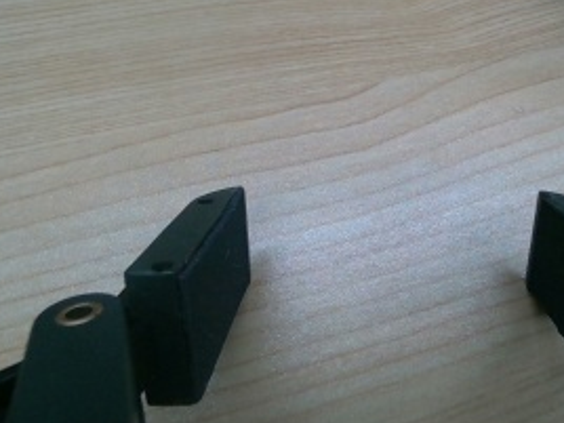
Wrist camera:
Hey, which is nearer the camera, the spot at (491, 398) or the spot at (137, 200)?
The spot at (491, 398).
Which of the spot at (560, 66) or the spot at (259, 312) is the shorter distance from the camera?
The spot at (259, 312).
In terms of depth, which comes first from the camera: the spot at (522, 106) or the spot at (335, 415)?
The spot at (335, 415).
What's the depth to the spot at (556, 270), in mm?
78 mm.
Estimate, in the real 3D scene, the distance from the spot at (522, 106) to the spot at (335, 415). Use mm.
99 mm.
